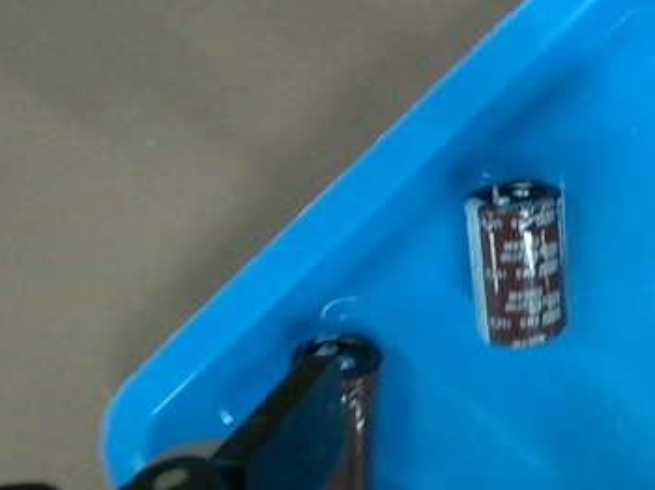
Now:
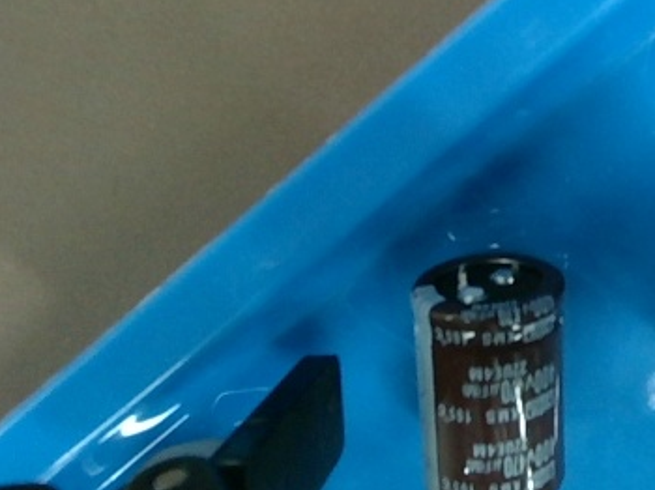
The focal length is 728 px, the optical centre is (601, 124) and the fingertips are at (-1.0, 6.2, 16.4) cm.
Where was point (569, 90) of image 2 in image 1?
[558, 69]
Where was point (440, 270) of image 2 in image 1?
[481, 190]
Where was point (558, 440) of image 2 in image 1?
[562, 293]
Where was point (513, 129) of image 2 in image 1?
[523, 96]
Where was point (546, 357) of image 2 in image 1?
[551, 236]
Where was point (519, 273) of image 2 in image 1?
[531, 189]
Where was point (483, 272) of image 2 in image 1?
[509, 190]
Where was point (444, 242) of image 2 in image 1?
[482, 176]
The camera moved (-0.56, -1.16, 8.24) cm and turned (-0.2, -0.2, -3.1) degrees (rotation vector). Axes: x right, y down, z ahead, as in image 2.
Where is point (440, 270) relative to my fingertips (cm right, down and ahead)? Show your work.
Same point in image 1: (481, 190)
Lens distortion: small
With the camera's turn undone = (481, 190) rotated by (0.2, 0.2, 3.1) degrees = (480, 181)
Parallax in y = 181 - 270 = -89 px
Pixels from centre = 181 - 124 = 57 px
Depth = (focal length * move down - pixels from centre * move ahead) / parallax = (728 * (-1.16) - 57 * 8.24) / (-89) = (-844.48 - 469.68) / (-89) = -1314.16 / (-89) = 14.8 cm
Right of the camera = (x - centre x) * depth / focal length = (440 - 601) * 14.8 / 728 = -3.3 cm
Down from the camera = (y - centre y) * depth / focal length = (270 - 124) * 14.8 / 728 = 3.0 cm
Offset = (right, down, depth) - fingertips = (-3.3, 3.0, 14.8) - (-1.0, 6.2, 16.4) = (-2.3, -3.2, -1.6) cm
Would the fingertips close on that exact spot? no
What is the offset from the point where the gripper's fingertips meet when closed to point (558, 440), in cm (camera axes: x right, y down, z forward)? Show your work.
Same point in image 1: (562, 293)
Lens distortion: small
With the camera's turn undone = (562, 293) rotated by (0.2, 0.2, 3.1) degrees = (556, 288)
Parallax in y = 288 - 440 = -152 px
Pixels from centre = 288 - 124 = 164 px
Depth = (focal length * move down - pixels from centre * move ahead) / parallax = (728 * (-1.16) - 164 * 8.24) / (-152) = (-844.48 - 1351.36) / (-152) = -2195.84 / (-152) = 14.4 cm
Right of the camera = (x - centre x) * depth / focal length = (558 - 601) * 14.4 / 728 = -0.9 cm
Down from the camera = (y - centre y) * depth / focal length = (440 - 124) * 14.4 / 728 = 6.3 cm
Offset = (right, down, depth) - fingertips = (-0.9, 6.3, 14.4) - (-1.0, 6.2, 16.4) = (0.1, 0.1, -2.0) cm
Would the fingertips close on that exact spot? yes
